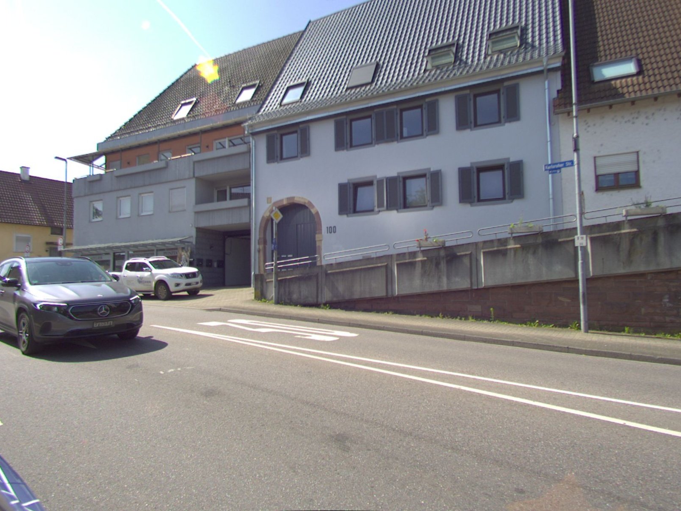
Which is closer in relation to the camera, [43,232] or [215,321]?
[215,321]

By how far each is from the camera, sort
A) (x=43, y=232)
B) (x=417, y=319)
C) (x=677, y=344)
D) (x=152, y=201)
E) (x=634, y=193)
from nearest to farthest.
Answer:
(x=677, y=344) → (x=417, y=319) → (x=634, y=193) → (x=152, y=201) → (x=43, y=232)

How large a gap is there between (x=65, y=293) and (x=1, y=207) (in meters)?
35.3

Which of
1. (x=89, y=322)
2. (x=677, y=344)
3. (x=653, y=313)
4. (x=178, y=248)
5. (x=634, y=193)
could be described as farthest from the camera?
(x=178, y=248)

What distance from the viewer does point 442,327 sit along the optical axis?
1083 cm

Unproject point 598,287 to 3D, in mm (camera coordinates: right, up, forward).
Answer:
(6226, -754, 10383)

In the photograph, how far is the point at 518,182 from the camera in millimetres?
15160

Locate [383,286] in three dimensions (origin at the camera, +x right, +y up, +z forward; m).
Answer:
(1.29, -0.91, 12.93)

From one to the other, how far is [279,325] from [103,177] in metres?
20.4

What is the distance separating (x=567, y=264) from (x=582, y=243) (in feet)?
1.97

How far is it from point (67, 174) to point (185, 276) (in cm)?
1427

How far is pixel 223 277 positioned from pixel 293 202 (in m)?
7.23

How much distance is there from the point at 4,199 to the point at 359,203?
3250 cm

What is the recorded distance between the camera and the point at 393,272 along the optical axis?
12.9m

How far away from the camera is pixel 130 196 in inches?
967

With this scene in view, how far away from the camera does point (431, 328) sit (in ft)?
34.2

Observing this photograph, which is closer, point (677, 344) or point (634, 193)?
point (677, 344)

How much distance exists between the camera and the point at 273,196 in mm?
19957

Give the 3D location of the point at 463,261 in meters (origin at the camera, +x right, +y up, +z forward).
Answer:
(3.41, -0.17, 11.81)

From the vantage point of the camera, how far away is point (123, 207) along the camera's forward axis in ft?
82.2

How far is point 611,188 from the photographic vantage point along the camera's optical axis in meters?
14.1

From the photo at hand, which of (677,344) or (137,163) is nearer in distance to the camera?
(677,344)

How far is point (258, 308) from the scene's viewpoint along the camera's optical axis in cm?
1408
